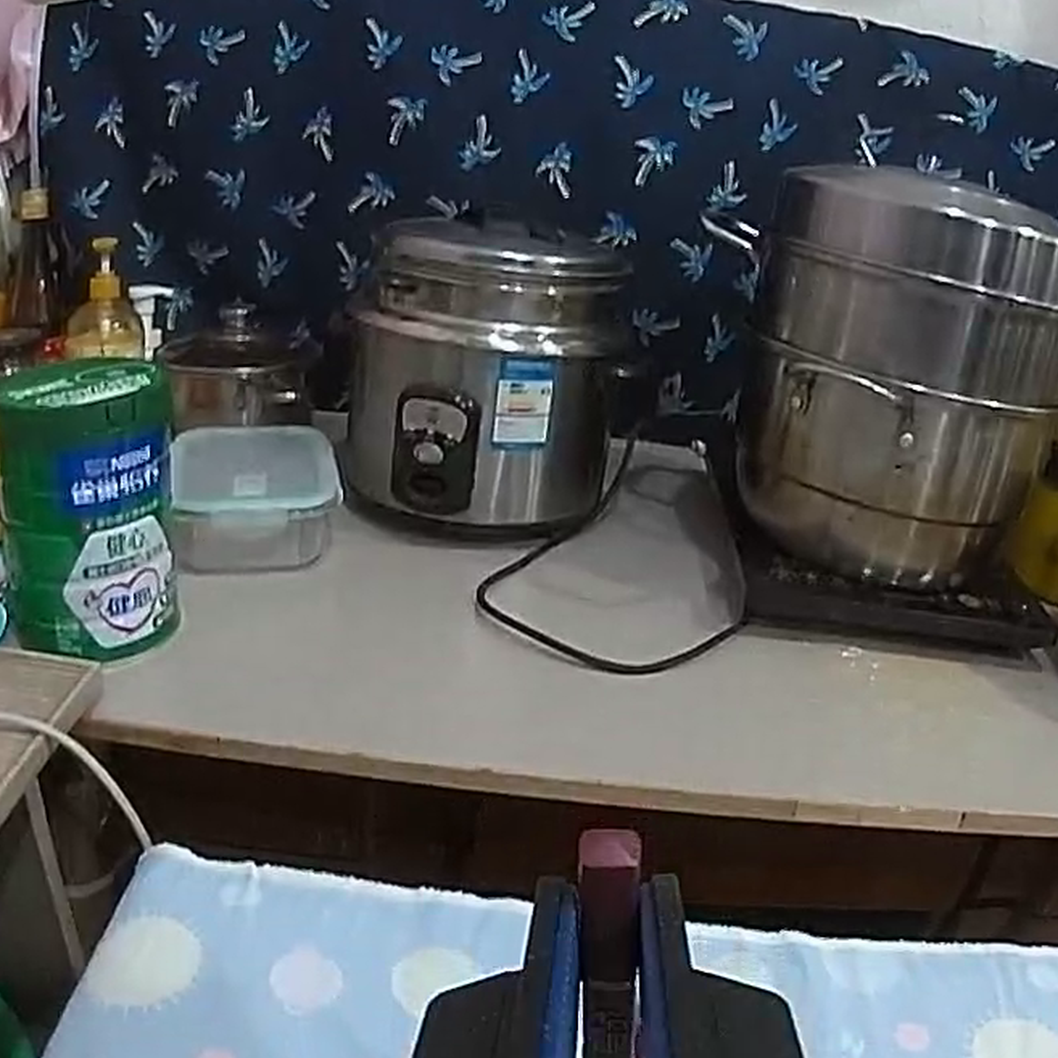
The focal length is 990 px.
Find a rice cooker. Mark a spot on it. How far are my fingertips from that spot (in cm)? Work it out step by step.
Where the fingertips would meet: at (605, 904), depth ≈ 13.1 cm
Rice cooker: at (485, 400), depth ≈ 78.7 cm
Forward = object depth − fingertip depth = 78.7 − 13.1 = 65.6 cm
Right of the fingertips ≈ -9.9 cm
Down from the fingertips ≈ -23.5 cm
Distance = √(forward² + right² + down²) = √(65.6² + (-9.9)² + (-23.5)²) = 70.4 cm
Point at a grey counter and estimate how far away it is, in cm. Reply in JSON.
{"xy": [767, 714], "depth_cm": 68.6}
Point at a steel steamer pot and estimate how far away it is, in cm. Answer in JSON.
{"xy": [904, 376], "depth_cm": 70.3}
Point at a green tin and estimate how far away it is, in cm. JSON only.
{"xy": [86, 504], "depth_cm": 55.9}
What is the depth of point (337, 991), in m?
0.438
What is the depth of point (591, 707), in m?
0.663
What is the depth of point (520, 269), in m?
0.763
